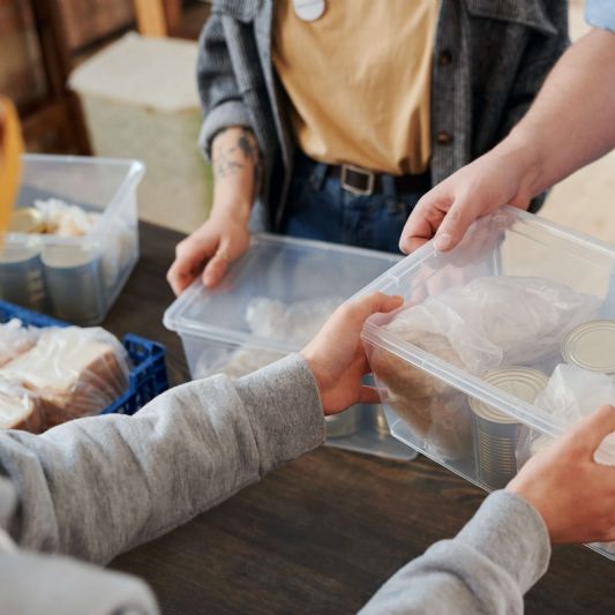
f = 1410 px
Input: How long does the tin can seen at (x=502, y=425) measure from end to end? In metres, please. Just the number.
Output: 0.107
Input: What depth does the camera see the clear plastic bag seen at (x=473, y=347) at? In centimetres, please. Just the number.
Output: 125.5
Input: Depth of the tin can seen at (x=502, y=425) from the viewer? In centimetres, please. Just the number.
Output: 123.3
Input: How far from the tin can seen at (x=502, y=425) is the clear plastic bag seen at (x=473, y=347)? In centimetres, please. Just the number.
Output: 7.5
